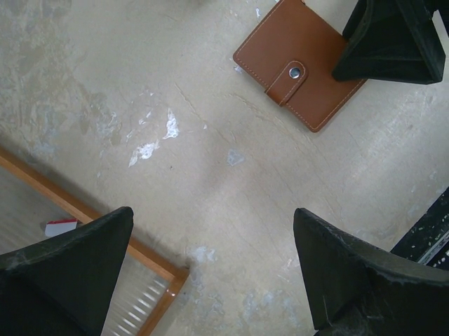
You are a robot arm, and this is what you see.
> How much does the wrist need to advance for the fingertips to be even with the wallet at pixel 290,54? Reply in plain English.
The approach depth from the fingertips to the wallet at pixel 290,54 is about 15.5 centimeters.
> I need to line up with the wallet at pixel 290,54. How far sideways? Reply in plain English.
Measured left/right from the fingertips, the wallet at pixel 290,54 sits 6.5 centimeters right.
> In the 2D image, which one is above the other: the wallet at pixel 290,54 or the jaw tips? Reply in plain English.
The wallet at pixel 290,54 appears above the jaw tips in the 2D image.
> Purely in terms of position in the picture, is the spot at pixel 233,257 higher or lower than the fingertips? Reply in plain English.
The spot at pixel 233,257 is lower in the picture.
